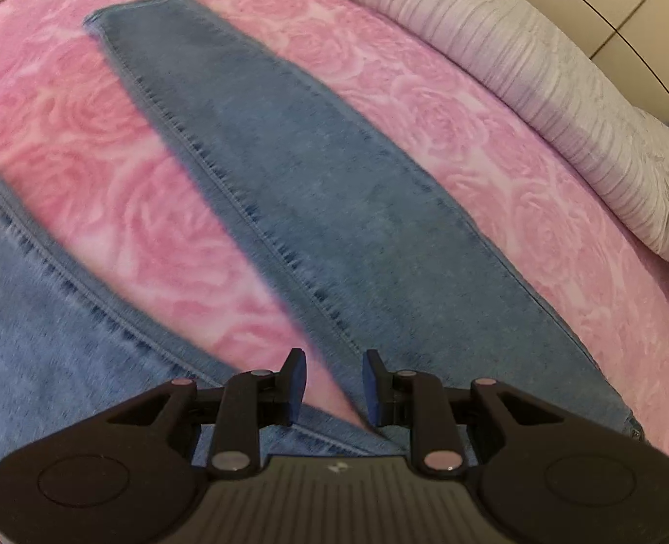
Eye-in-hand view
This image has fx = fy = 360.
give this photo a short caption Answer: jeans spread out below a robot gripper
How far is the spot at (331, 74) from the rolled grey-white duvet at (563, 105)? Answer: 356 millimetres.
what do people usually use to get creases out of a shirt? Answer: an iron
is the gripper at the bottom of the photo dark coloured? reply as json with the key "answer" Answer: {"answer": "yes"}
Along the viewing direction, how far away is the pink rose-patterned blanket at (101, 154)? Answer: 230 millimetres.
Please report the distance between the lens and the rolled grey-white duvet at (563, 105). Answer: 435 millimetres.
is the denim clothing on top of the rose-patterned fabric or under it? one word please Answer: on
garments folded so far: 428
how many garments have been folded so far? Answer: 428 garments have been folded so far.
